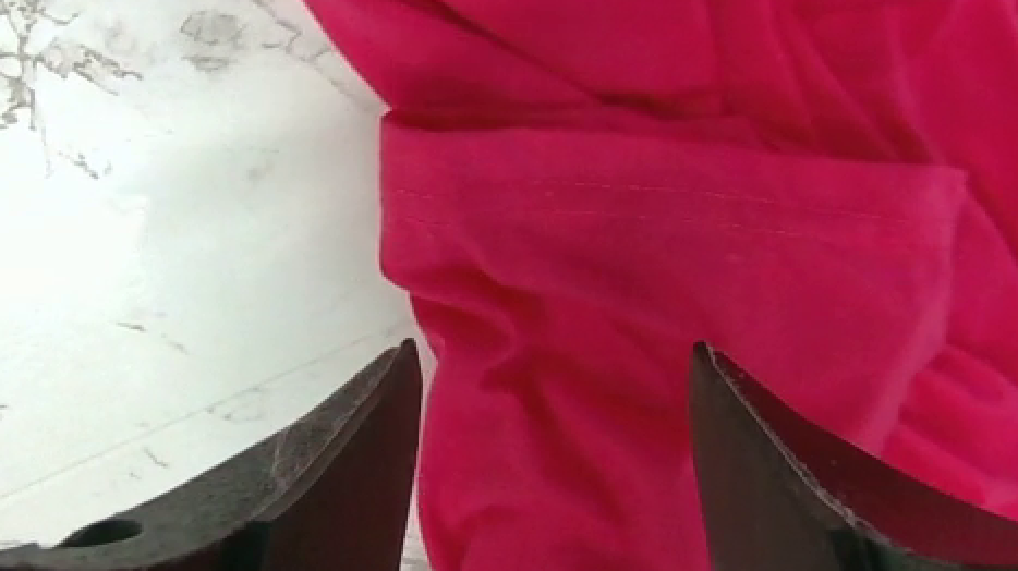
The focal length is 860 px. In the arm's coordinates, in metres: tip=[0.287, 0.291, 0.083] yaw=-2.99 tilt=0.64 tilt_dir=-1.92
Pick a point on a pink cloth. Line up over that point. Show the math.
Pink cloth: at (698, 253)
Spot straight below the gripper: (472, 274)
Error right in the picture ≈ 0.051 m
Error up in the picture ≈ 0.003 m
Picture right, in the arm's axes = (cos(yaw), sin(yaw)) = (cos(-2.99), sin(-2.99)) = (-0.989, -0.151)
Picture up, in the arm's axes = (-sin(yaw), cos(yaw)) = (0.151, -0.989)
Move = error right · picture right + error up · picture up = 0.051 · (-0.989, -0.151) + 0.003 · (0.151, -0.989) = (-0.050, -0.011) m
Goal = tip + move = (0.287, 0.291) + (-0.050, -0.011) = (0.237, 0.280) m
Length of the move = √((-0.050)² + (-0.011)²) = 0.051 m
Lined up before the move (within 0.02 m)? 0.051 ≥ 0.02, so no
